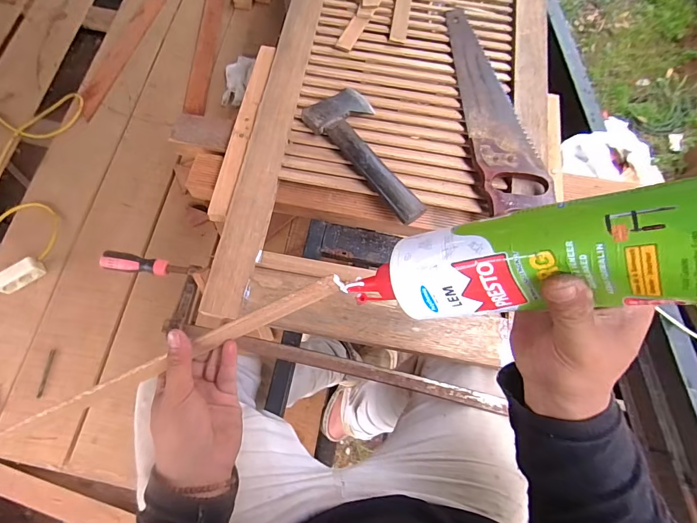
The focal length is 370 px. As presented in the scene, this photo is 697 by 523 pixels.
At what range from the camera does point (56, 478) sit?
85.7 centimetres

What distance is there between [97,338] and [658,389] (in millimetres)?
1898

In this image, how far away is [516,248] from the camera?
221 mm

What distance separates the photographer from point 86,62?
1190 mm

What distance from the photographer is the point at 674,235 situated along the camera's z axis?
182 millimetres

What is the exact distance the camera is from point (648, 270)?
191 millimetres

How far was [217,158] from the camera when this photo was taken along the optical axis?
63.6 centimetres

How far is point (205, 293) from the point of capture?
0.527 m

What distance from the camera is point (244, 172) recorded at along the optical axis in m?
0.595

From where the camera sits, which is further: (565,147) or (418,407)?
(565,147)

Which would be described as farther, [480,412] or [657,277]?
[480,412]

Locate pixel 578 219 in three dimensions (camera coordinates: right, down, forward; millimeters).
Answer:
(122, -23, 206)

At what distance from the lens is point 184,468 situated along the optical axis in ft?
0.961

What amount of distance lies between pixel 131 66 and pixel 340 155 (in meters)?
1.022

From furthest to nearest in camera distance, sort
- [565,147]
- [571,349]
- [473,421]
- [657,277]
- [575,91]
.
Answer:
[575,91] → [565,147] → [473,421] → [571,349] → [657,277]

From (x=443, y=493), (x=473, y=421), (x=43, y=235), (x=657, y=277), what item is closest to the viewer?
(x=657, y=277)

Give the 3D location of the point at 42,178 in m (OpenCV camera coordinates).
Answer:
(-0.914, -0.249, 1.053)

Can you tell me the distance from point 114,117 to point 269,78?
0.763m

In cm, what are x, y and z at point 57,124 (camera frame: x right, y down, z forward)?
(-91.2, -42.9, 110.5)

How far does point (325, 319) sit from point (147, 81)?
44.45 inches

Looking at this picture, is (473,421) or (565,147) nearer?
(473,421)

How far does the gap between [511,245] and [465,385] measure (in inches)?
15.40

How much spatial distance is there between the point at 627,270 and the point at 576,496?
0.696 feet
